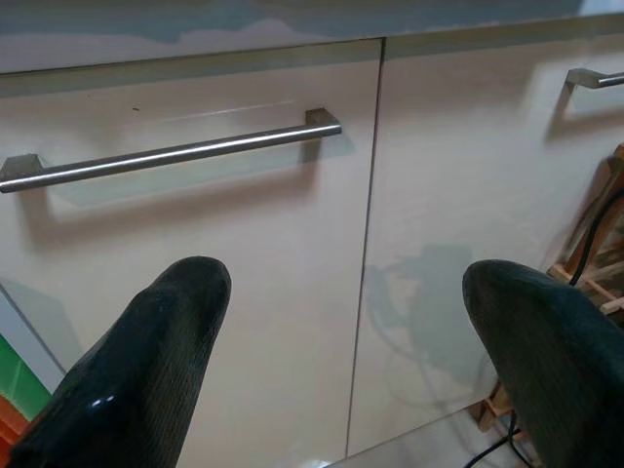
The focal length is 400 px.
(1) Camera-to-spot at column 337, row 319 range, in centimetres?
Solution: 45.2 centimetres.
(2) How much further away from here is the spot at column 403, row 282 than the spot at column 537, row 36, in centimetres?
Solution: 14.2 centimetres.
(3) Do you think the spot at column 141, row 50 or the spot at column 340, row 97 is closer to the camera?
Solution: The spot at column 141, row 50.
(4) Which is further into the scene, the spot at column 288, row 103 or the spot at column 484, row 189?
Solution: The spot at column 484, row 189.
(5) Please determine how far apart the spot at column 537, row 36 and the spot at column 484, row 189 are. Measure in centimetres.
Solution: 14.4 centimetres.
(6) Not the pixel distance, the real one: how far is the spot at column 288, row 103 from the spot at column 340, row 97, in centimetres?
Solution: 4.0 centimetres.
